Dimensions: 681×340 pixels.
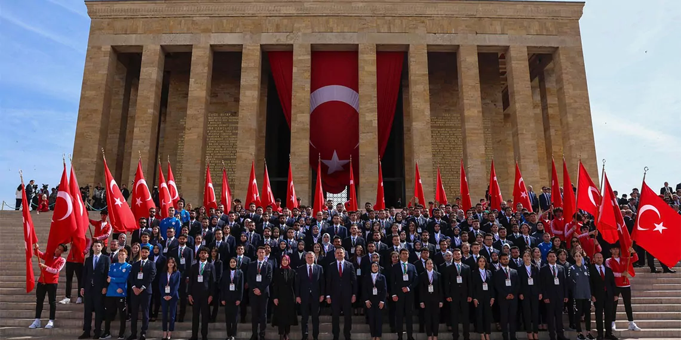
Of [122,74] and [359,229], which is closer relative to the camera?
[359,229]

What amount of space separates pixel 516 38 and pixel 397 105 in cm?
715

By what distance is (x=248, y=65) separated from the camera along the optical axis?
78.1 feet

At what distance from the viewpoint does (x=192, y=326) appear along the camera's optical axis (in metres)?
9.07

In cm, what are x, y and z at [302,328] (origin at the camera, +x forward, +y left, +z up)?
(877, 68, -286)

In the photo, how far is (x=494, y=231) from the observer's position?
10.7 meters

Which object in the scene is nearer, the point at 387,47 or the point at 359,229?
the point at 359,229

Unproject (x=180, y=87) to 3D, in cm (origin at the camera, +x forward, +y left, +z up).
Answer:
(2739, 900, 463)

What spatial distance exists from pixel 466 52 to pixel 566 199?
1394 cm

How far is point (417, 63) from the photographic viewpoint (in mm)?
23781

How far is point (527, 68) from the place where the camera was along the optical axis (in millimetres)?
24172

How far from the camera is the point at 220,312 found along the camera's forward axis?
10.0 m

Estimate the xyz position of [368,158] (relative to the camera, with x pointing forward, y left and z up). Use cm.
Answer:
(2258, -129, 54)

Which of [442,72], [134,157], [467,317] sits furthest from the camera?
[442,72]

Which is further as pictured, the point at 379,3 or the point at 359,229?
the point at 379,3

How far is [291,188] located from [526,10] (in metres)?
16.0

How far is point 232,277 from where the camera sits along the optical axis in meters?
8.84

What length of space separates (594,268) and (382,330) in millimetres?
4202

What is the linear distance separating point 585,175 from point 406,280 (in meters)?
5.56

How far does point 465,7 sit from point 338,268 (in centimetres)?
1936

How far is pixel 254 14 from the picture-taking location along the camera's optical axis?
24281 millimetres

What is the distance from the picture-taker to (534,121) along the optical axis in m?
26.4

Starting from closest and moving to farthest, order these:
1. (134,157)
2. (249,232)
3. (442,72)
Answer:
(249,232), (134,157), (442,72)
